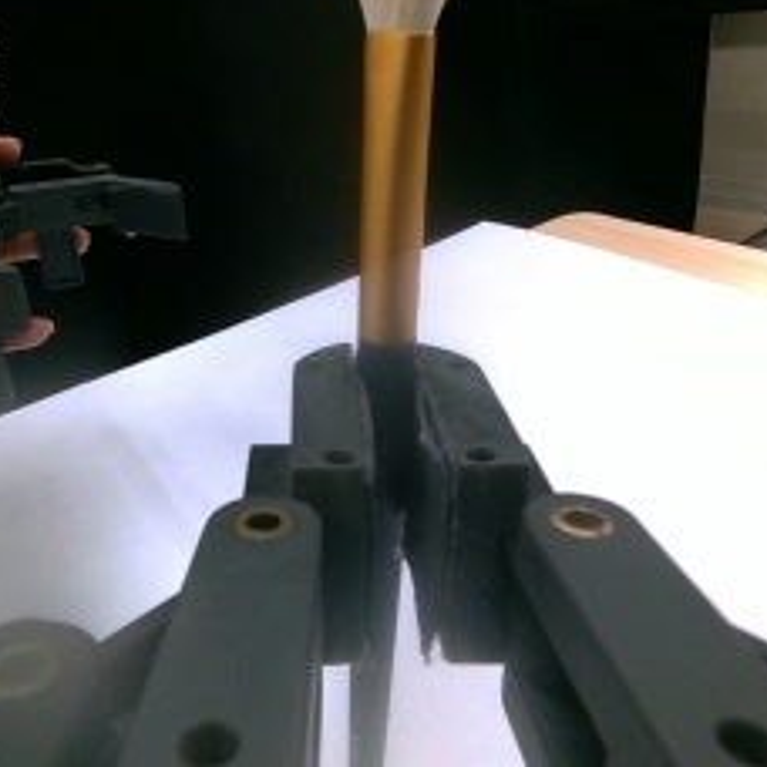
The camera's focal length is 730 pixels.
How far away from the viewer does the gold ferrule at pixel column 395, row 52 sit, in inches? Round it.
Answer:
Looks like 3in.
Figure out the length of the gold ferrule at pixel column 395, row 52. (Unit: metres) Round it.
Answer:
Roughly 0.03m.
